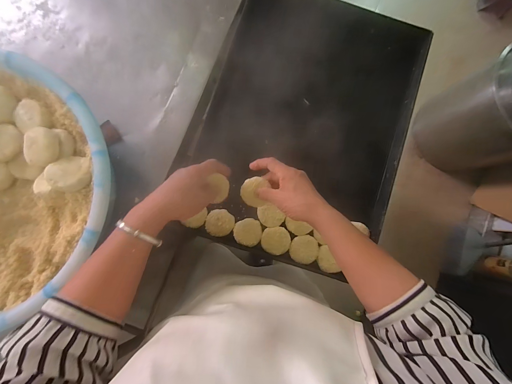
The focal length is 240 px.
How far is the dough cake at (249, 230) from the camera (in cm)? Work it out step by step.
Edges: (233, 232), (262, 232)
Real size ≈ 6.1 cm
Size in pixels = 262 − 233 = 29 px
Distance from the camera = focal length × real size / size in pixels = 240 × 6.1 / 29 = 50.5 cm
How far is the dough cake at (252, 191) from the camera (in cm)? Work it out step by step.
Edges: (256, 176), (256, 207)
Real size ≈ 5.8 cm
Size in pixels = 207 − 176 = 31 px
Distance from the camera = focal length × real size / size in pixels = 240 × 5.8 / 31 = 44.9 cm
